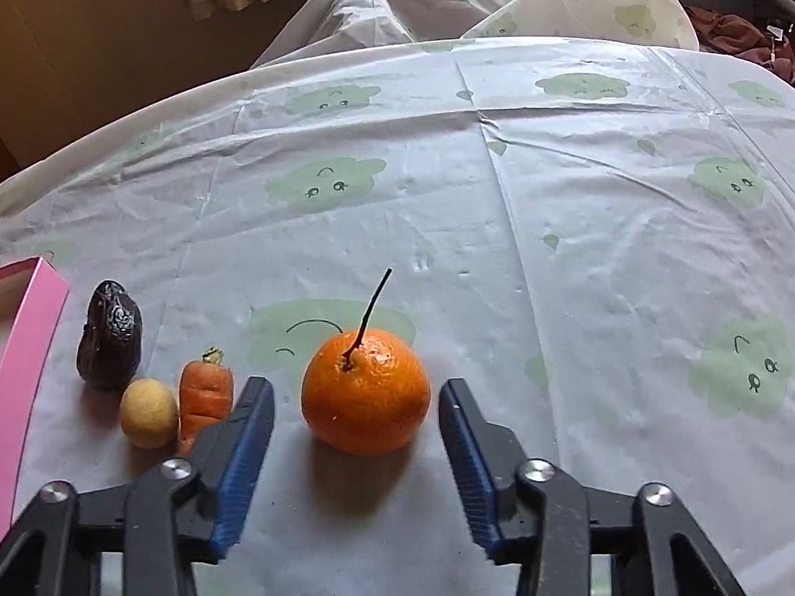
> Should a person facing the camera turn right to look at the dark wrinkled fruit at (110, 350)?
yes
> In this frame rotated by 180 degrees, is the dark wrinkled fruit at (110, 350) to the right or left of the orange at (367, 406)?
right
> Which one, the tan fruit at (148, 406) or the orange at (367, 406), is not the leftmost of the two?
the orange
